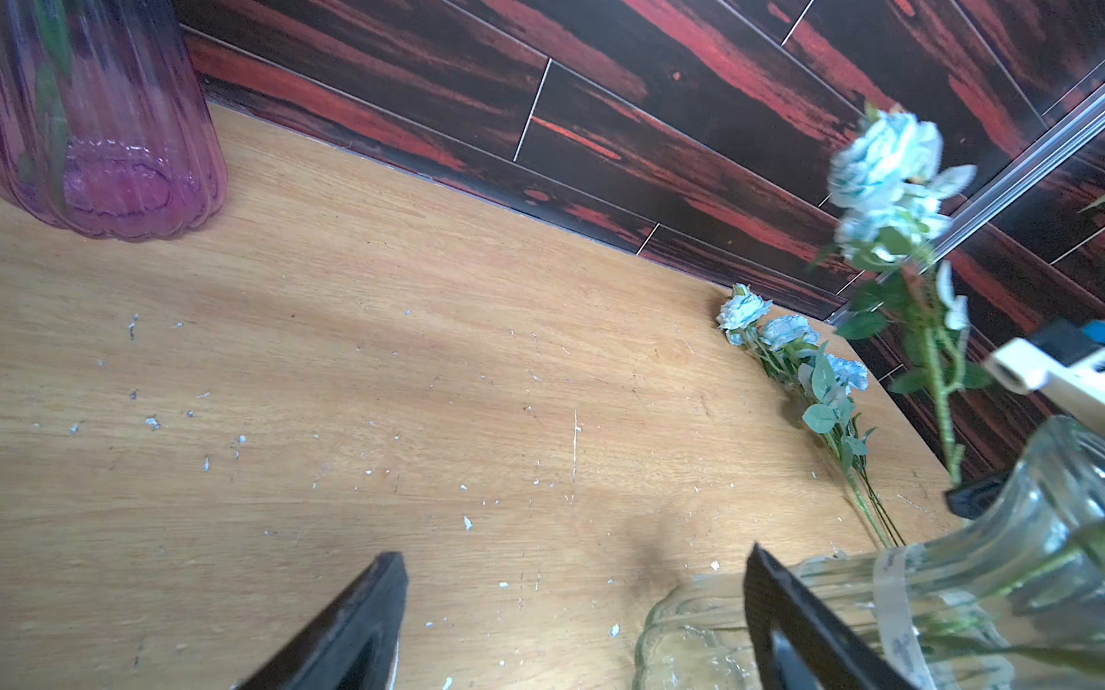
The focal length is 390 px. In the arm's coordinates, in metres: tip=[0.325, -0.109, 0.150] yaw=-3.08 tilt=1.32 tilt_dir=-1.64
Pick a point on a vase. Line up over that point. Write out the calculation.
Vase: at (953, 621)
Where the gripper would land: (432, 676)
Error right in the picture ≈ 0.124 m
Error up in the picture ≈ -0.003 m
Picture right, in the arm's axes = (cos(yaw), sin(yaw)) = (cos(-3.08), sin(-3.08)) = (-0.998, -0.062)
Picture up, in the arm's axes = (-sin(yaw), cos(yaw)) = (0.062, -0.998)
Move = error right × picture right + error up × picture up = 0.124 × (-0.998, -0.062) + (-0.003) × (0.062, -0.998) = (-0.124, -0.005) m
Goal = tip + move = (0.325, -0.109) + (-0.124, -0.005) = (0.201, -0.114) m
Length of the move = √((-0.124)² + (-0.005)²) = 0.124 m
Lined up to begin with (within 0.02 m)? 0.124 ≥ 0.02, so no
